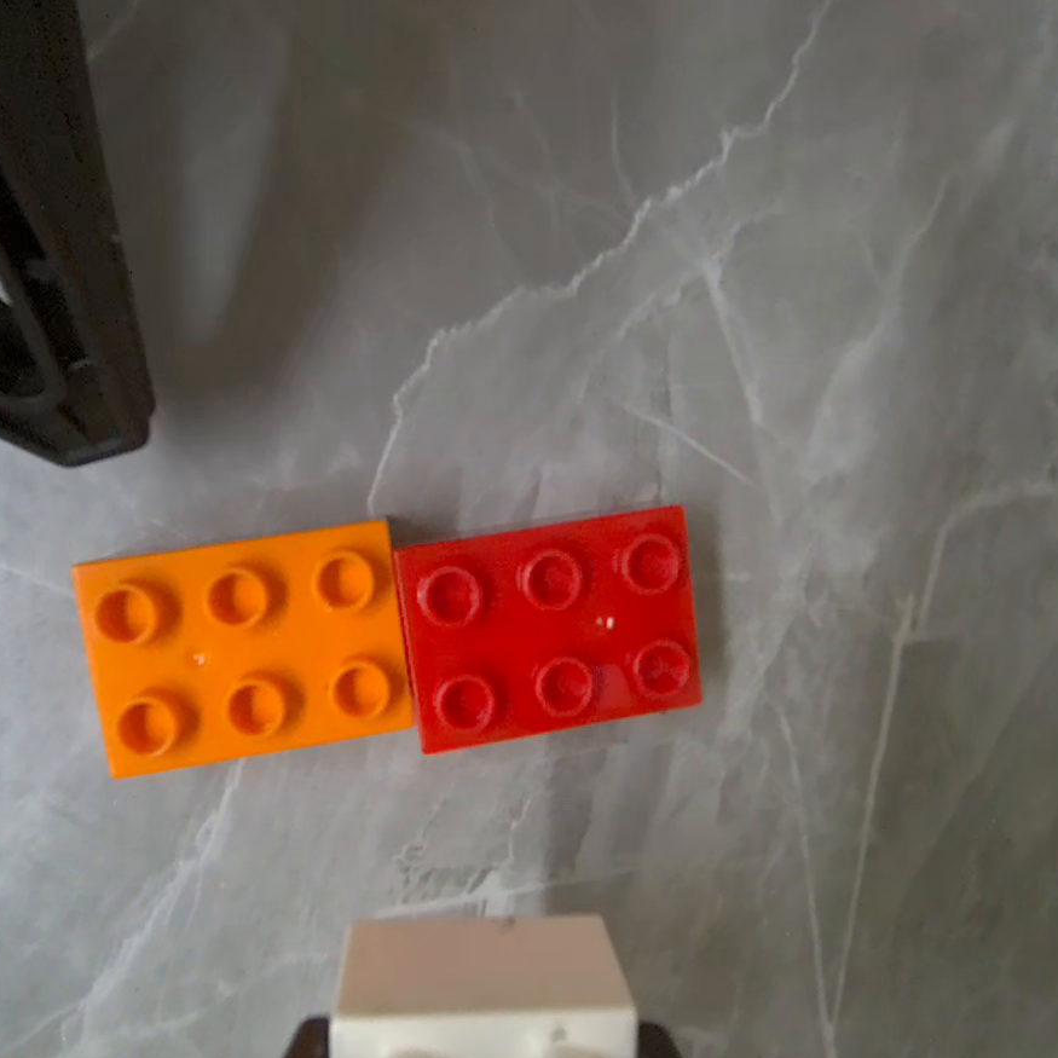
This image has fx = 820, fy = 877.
How big is the orange lego brick at x=248, y=641 along its longest side? Report lengths in millimetres. Around 47 millimeters.
What's the depth to the orange lego brick at x=248, y=641? Report lengths in millimetres. Around 126 millimeters.
